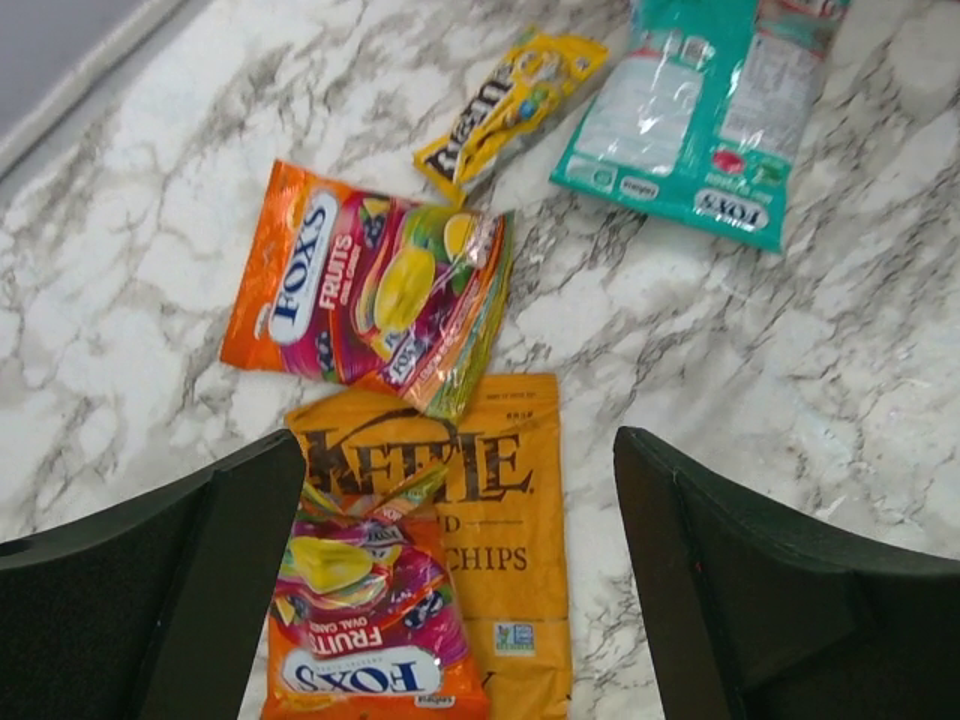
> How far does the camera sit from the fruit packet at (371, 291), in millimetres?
The camera is 344 mm from the fruit packet at (371, 291).
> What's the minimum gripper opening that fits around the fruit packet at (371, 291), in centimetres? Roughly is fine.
Roughly 12 cm.
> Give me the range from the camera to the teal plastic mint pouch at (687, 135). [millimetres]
I'd say 327 mm.
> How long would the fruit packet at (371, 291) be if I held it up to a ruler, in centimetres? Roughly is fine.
Around 17 cm, longest side.
